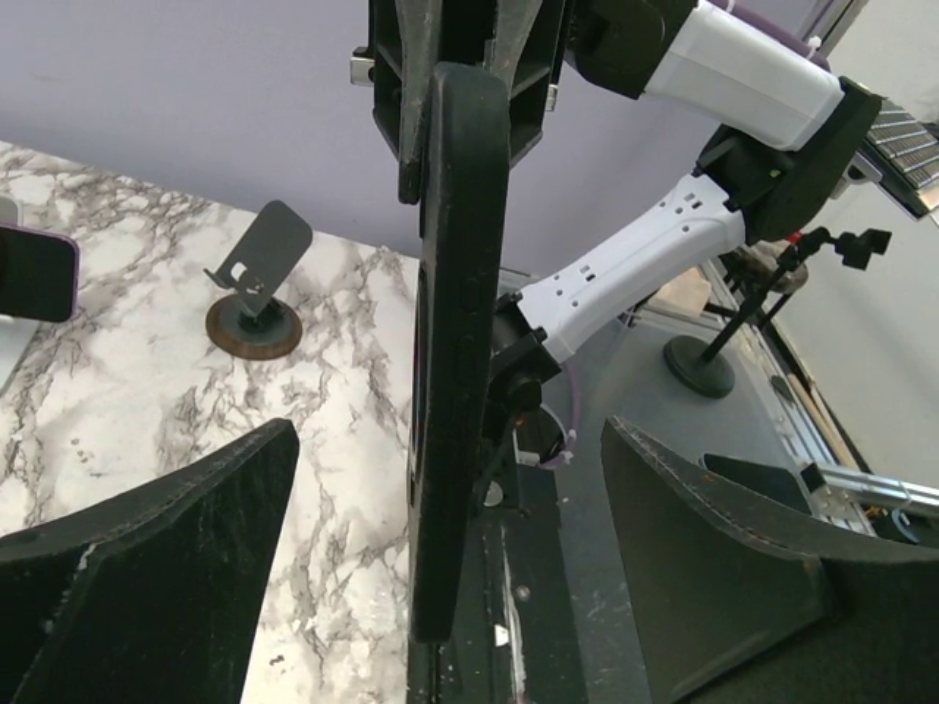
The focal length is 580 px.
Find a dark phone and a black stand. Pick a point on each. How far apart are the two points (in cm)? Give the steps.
Dark phone: at (37, 260), depth ≈ 43.5 cm
Black stand: at (250, 323), depth ≈ 57.9 cm
Offset in the image plane ≈ 11.5 cm
Depth offset = 57.9 - 43.5 = 14.4 cm
Total distance = sqrt(offset in the image plane^2 + depth offset^2) = sqrt(11.5^2 + 14.4^2) = 18.4 cm
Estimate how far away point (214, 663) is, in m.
0.102
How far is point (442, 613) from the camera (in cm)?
15.5
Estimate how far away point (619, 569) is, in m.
0.548
